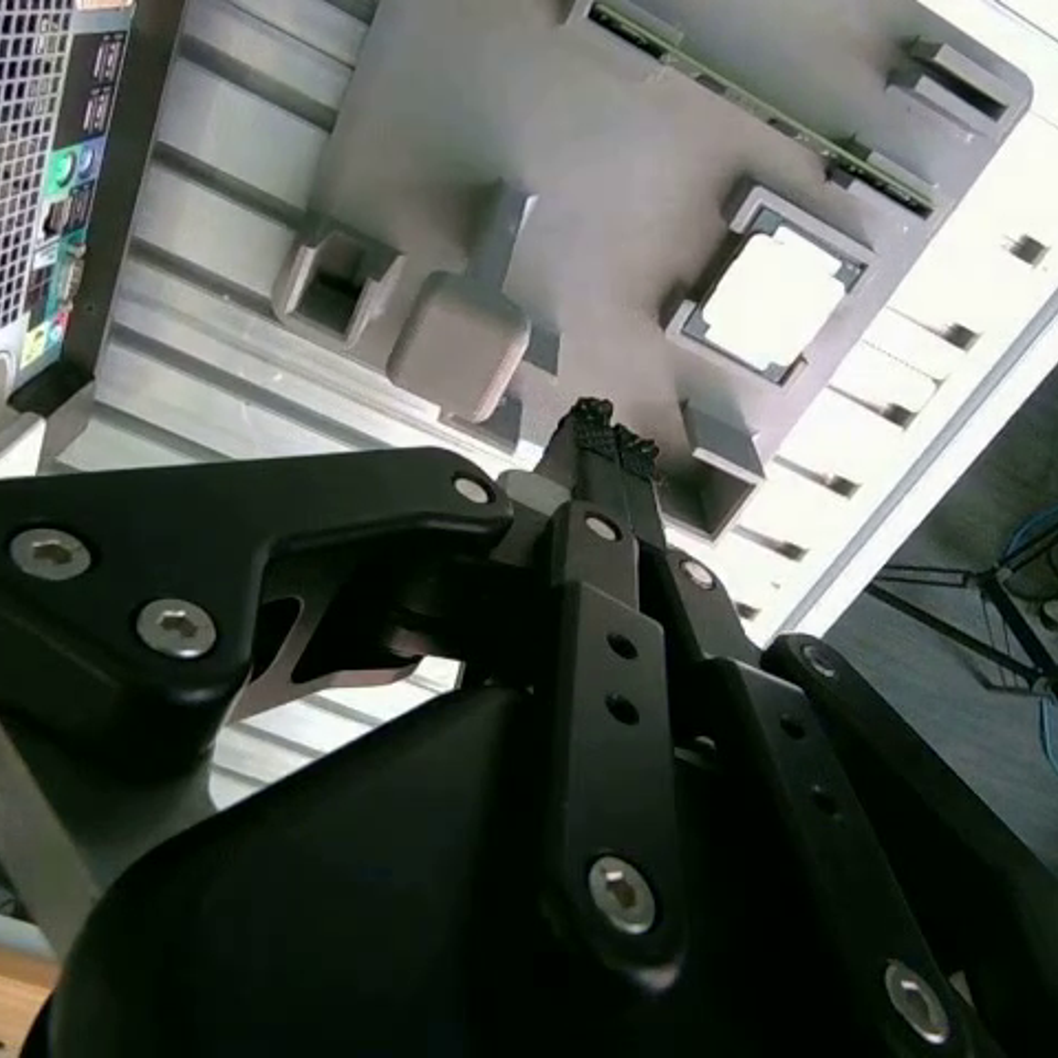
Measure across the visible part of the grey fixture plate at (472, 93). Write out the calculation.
Actual span: about 21.7 cm
Edges: (364, 53), (886, 299)
Apparent span = sqrt((886 - 364)^2 + (299 - 53)^2) = 577 px
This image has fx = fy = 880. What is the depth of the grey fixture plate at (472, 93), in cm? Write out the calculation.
Depth = focal length * actual span / apparent span = 880 * 21.7 / 577 = 33.1 cm
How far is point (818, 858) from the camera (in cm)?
7.5
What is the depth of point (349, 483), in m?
0.102
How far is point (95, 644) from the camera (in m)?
0.068
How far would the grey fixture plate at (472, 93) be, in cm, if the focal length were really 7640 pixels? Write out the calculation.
Depth = focal length * actual span / apparent span = 7640 * 21.7 / 577 = 287.3 cm
